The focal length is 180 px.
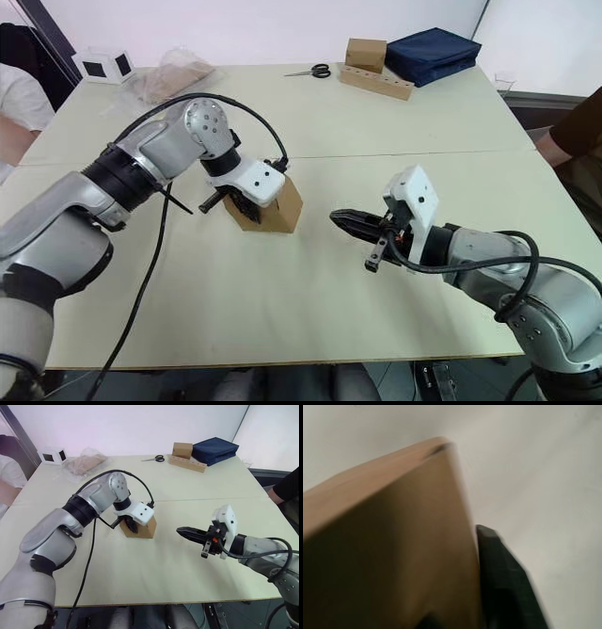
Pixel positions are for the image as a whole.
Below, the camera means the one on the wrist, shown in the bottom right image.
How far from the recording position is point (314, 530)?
0.281ft

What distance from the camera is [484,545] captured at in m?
0.073

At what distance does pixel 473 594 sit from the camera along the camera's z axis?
0.063 m

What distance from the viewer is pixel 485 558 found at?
6.8 centimetres

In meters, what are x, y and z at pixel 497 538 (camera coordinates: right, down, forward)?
(0.019, 0.010, 0.079)

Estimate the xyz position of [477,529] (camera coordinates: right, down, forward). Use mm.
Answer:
(11, 6, 82)

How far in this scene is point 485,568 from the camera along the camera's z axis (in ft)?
0.216

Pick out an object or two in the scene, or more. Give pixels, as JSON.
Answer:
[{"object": "brown cardboard wall", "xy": [396, 545]}]

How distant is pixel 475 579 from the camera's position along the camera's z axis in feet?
0.213

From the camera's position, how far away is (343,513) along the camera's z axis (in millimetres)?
91

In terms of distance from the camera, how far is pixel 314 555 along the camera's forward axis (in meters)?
0.060
